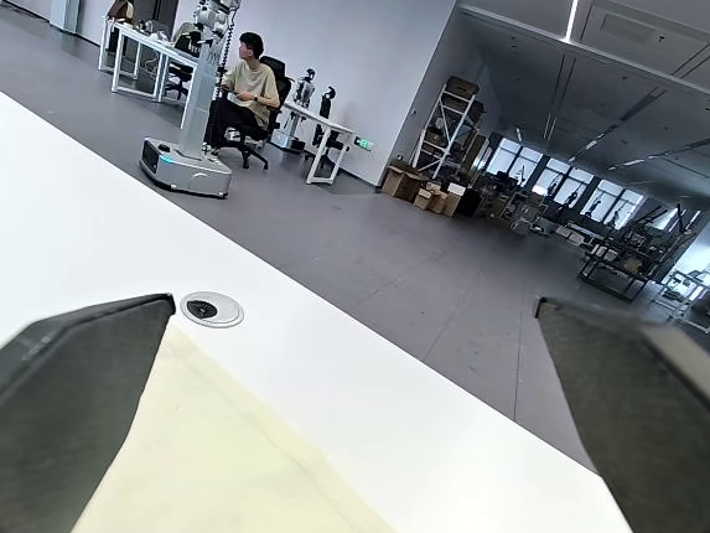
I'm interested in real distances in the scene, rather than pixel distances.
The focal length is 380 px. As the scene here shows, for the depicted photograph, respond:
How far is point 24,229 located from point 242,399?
0.28m

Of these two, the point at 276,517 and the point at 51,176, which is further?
the point at 51,176

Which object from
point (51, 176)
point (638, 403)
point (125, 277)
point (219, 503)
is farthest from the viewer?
point (51, 176)

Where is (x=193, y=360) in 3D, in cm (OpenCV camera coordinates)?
(-12.8, 7.5, 29.8)

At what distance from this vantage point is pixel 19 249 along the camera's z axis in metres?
0.34

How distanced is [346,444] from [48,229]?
36.1cm

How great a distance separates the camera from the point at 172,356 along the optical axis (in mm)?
292

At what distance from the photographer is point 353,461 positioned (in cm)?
26.7

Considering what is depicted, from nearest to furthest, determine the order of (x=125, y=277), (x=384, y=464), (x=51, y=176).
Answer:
(x=384, y=464), (x=125, y=277), (x=51, y=176)

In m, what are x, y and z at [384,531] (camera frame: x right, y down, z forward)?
(0.019, 0.165, 0.229)

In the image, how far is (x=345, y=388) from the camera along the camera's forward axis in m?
0.34

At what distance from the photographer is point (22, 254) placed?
1.092 feet

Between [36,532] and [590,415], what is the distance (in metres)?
0.09

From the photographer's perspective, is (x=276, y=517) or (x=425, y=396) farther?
(x=425, y=396)

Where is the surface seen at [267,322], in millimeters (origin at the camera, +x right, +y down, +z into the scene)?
(-90, 58, 381)

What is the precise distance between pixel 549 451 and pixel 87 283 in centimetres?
46.2

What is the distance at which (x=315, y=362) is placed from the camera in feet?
1.16

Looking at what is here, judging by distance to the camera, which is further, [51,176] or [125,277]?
[51,176]

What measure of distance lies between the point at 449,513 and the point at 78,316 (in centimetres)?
27.9

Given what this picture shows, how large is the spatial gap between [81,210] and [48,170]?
0.12 meters

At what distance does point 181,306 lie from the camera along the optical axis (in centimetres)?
35.2

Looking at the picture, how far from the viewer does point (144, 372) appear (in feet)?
0.27

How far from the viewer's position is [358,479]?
25.6 centimetres
